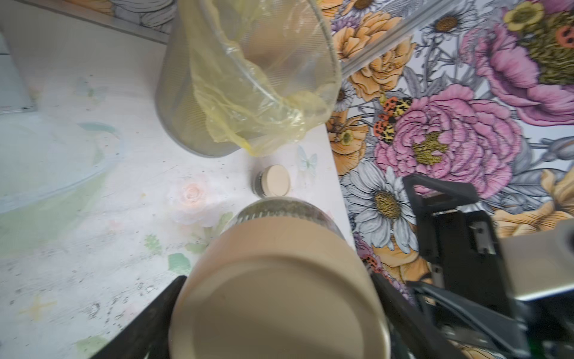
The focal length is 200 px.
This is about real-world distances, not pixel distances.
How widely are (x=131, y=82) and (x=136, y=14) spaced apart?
14.3 centimetres

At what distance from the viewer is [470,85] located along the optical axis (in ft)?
1.86

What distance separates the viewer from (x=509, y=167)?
52.5 cm

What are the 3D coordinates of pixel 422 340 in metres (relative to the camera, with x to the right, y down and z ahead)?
(0.043, 0.047, 0.061)

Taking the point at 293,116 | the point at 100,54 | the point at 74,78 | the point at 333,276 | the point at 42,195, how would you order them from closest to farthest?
the point at 333,276 → the point at 293,116 → the point at 42,195 → the point at 74,78 → the point at 100,54

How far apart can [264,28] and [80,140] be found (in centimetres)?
36.8

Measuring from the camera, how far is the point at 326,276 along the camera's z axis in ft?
0.22

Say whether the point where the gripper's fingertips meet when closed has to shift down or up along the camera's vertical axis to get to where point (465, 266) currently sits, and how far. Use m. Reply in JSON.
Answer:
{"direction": "down", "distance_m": 0.035}

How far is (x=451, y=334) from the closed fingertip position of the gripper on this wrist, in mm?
196

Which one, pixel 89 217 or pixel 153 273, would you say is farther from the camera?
pixel 153 273

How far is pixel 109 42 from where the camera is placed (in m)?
0.38

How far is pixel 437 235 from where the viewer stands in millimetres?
229

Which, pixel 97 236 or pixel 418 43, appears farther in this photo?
pixel 418 43

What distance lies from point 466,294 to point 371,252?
2.200ft

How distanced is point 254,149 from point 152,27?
0.40m

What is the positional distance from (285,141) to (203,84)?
115 millimetres

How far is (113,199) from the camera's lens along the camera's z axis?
1.077 ft

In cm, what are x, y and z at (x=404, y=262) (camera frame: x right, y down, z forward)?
(44.5, 29.7, 72.0)

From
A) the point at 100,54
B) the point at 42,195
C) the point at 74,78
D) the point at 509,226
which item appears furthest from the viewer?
the point at 509,226

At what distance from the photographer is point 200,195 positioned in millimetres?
423

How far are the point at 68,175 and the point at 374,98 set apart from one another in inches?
33.37

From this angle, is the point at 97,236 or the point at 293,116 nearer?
the point at 293,116

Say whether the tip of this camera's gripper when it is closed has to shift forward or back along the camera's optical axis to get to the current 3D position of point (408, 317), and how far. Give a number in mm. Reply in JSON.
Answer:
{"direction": "back", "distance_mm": 28}

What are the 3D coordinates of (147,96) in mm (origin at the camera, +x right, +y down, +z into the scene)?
(-263, -143, 399)

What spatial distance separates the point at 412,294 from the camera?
191 mm

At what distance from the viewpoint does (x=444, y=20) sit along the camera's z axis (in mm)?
592

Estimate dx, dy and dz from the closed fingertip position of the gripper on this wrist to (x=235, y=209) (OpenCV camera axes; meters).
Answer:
(-0.107, 0.028, 0.373)
